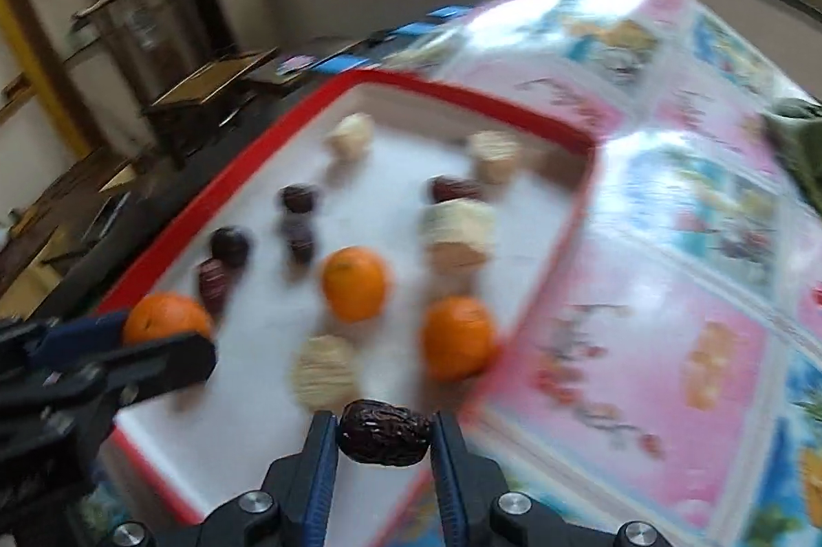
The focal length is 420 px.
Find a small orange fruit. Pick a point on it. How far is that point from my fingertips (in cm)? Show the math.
Where the fingertips would meet: at (385, 434), depth: about 12.9 cm
Small orange fruit: at (357, 279), depth: about 18.9 cm
Forward = object depth - fingertip depth = 18.9 - 12.9 = 6.0 cm
Right of the fingertips: about -1.2 cm
Down from the fingertips: about -5.4 cm
Straight-line distance = sqrt(forward^2 + right^2 + down^2) = sqrt(6.0^2 + (-1.2)^2 + (-5.4)^2) = 8.2 cm
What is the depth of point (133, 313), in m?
0.137
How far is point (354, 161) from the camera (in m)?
0.274
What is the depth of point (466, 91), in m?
0.259
